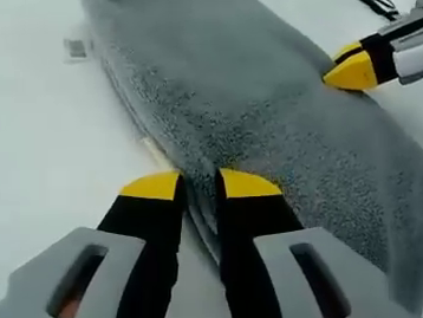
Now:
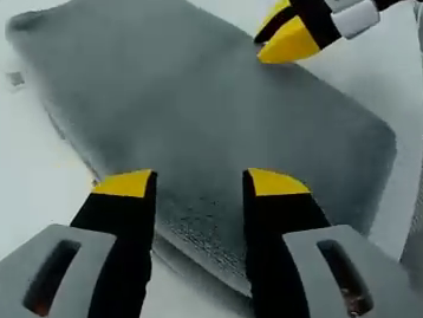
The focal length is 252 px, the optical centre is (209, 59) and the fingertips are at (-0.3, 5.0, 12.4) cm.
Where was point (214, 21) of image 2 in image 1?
[299, 36]
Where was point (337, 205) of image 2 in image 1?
[392, 252]
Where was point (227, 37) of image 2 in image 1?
[311, 52]
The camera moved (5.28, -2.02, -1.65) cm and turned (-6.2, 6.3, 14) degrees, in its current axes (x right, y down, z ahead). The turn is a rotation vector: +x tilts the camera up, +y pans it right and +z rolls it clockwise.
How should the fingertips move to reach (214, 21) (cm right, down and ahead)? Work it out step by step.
Match in image 1: (299, 36)
Lens distortion: too large to triangulate
Estimated depth: about 25.1 cm
Right of the camera = (x - centre x) * depth / focal length = (214 - 209) * 25.1 / 252 = 0.5 cm
Down from the camera = (y - centre y) * depth / focal length = (21 - 59) * 25.1 / 252 = -3.8 cm
From the fingertips = (right, down, depth) - fingertips = (0.5, -3.8, 25.1) - (-0.3, 5.0, 12.4) = (0.8, -8.8, 12.7) cm
Between the fingers? no
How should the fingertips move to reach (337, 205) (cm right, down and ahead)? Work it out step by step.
Match in image 1: (392, 252)
Lens distortion: too large to triangulate
Estimated depth: about 12.6 cm
Right of the camera: about 8.3 cm
Down from the camera: about 9.4 cm
From the fingertips = (right, down, depth) - fingertips = (8.3, 9.4, 12.6) - (-0.3, 5.0, 12.4) = (8.6, 4.4, 0.2) cm
Between the fingers? no
